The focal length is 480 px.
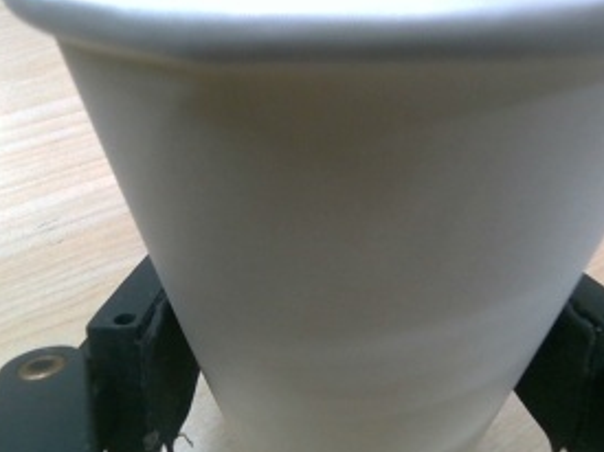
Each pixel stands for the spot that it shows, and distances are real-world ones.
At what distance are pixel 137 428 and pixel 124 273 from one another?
98 millimetres

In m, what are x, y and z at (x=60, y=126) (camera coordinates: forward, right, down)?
(0.221, -0.112, -0.046)

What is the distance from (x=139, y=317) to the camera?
0.070 m

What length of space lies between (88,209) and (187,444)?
100mm

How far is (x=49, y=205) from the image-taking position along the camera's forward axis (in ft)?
0.604

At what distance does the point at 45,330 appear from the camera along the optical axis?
5.77 inches

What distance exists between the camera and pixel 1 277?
0.162 m

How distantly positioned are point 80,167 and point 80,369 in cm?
15.6

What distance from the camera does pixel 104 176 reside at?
19.3cm

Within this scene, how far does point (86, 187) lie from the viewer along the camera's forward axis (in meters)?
0.190

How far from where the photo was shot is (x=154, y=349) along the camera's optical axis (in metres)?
0.070

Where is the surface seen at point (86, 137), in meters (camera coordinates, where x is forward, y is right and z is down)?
(0.213, -0.096, -0.040)

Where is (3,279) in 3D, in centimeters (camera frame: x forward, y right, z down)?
(16.1, -10.2, 1.8)

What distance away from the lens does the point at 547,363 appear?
0.251 ft

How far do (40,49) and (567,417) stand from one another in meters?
0.313

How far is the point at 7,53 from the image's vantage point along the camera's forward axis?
0.277 metres

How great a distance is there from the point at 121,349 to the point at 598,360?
6.8 cm
